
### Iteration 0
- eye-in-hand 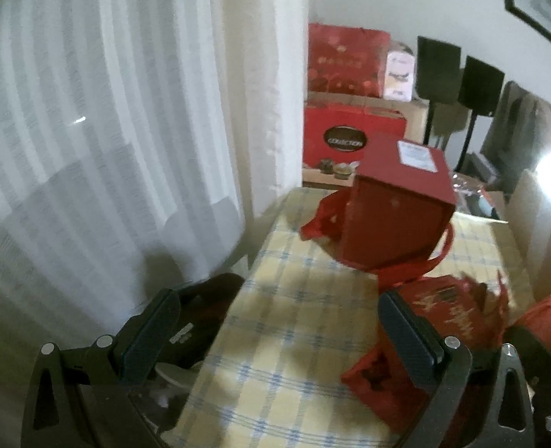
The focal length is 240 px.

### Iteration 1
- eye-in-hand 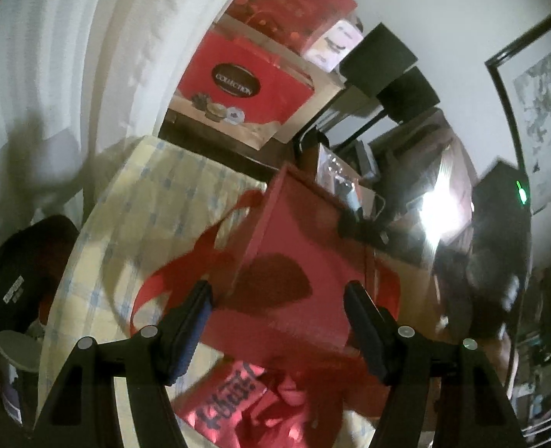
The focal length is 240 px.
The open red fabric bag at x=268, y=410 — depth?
16.7 cm
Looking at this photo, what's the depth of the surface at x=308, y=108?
58.7 cm
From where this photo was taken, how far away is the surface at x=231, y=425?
14.6 cm
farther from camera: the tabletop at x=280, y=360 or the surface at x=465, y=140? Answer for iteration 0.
the surface at x=465, y=140
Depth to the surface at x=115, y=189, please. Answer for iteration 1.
19.5 cm
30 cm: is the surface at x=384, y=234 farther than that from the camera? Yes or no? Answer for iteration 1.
no
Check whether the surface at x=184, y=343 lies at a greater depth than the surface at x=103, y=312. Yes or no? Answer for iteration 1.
no
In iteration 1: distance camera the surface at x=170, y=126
48.0 cm
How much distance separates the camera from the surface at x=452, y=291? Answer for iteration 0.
13.9 cm
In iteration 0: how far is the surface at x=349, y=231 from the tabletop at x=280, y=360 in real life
13.3 cm
